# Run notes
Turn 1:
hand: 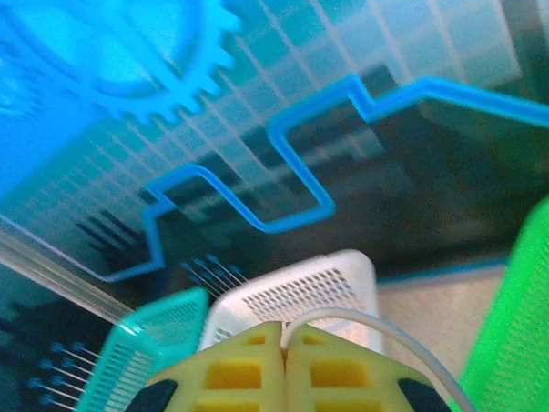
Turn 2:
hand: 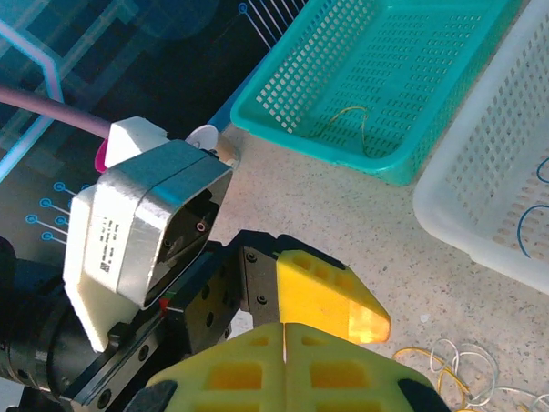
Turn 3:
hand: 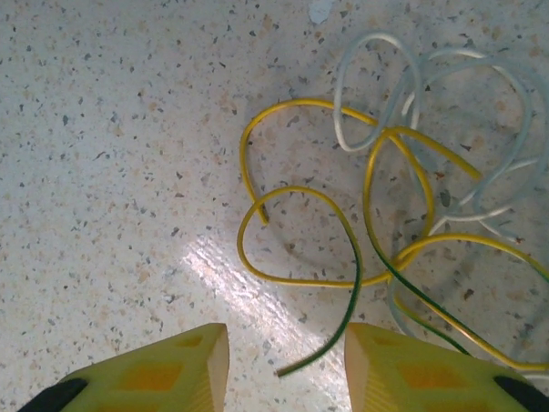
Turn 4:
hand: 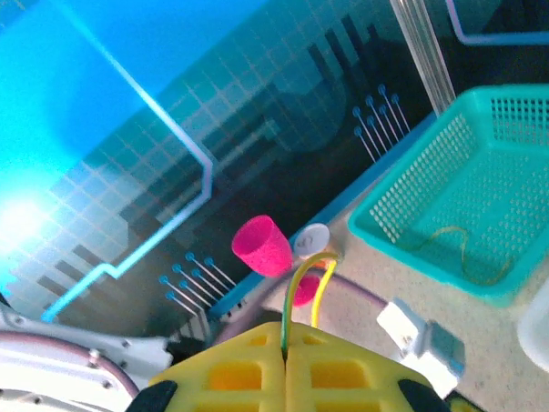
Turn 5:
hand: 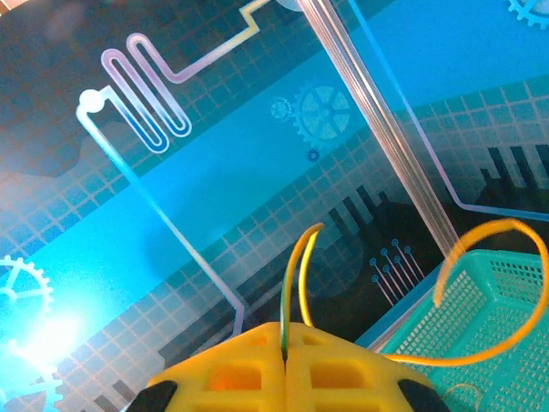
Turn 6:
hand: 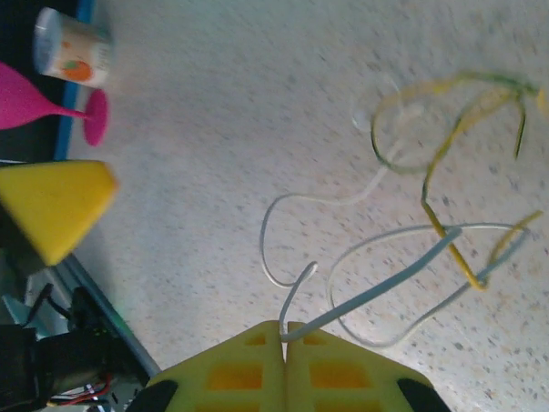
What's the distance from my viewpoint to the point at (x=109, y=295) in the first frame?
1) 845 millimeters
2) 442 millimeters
1
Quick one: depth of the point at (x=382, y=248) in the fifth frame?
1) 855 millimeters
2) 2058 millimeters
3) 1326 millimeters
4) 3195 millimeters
1
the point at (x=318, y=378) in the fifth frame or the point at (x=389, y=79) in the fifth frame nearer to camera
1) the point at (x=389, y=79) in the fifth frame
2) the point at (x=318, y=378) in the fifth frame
2
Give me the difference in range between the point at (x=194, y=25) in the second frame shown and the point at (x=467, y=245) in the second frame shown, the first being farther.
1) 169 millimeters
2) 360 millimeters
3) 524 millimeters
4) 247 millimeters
2
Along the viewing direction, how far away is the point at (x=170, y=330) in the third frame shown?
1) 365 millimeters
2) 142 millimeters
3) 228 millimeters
2
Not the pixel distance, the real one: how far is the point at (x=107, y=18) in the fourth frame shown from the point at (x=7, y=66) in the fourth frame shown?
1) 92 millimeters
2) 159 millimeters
2
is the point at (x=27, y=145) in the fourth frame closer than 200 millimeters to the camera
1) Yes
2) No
2
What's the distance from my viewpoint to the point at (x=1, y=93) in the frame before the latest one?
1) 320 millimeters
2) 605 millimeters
2
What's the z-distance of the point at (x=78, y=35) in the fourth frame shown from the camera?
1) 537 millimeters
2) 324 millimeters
1
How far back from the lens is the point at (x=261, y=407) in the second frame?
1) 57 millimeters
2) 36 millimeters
1
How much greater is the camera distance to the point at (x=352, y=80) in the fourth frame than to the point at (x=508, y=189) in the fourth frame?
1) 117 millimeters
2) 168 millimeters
2
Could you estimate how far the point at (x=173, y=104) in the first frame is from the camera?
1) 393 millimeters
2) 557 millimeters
1
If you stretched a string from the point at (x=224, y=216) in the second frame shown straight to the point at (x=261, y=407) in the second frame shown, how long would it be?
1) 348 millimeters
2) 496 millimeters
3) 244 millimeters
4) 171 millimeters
2
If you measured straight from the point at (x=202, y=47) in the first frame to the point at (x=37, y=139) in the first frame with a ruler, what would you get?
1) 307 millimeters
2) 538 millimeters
1
